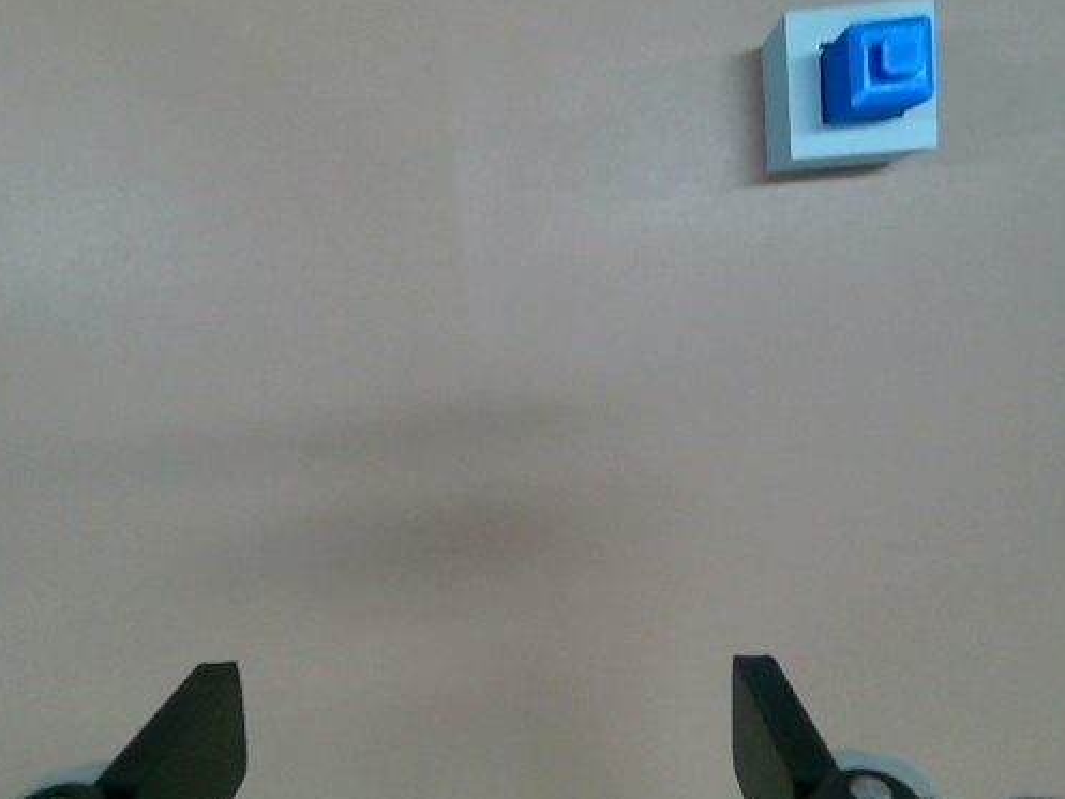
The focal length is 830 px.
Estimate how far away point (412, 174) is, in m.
0.615
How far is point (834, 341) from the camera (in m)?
0.611
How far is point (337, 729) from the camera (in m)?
0.679
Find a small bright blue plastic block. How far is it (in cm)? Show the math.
Position in the image: (877, 67)
Edges: (824, 73), (931, 69)
Apparent size = √((931 - 824)² + (73 - 69)²) = 107 px
Real size ≈ 6.0 cm
Depth = focal length × real size / apparent size = 830 × 6.0 / 107 = 46.5 cm
